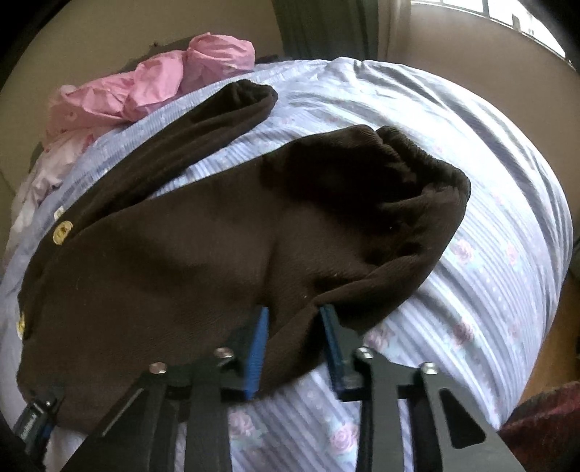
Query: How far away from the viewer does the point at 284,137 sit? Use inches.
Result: 9.6 in
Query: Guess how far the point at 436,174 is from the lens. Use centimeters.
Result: 13.4 cm
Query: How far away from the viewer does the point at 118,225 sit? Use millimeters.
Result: 150 mm
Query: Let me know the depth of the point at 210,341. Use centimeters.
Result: 12.1 cm
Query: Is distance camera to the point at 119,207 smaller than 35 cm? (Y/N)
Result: Y
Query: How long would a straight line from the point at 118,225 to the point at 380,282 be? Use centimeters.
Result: 20.6 cm
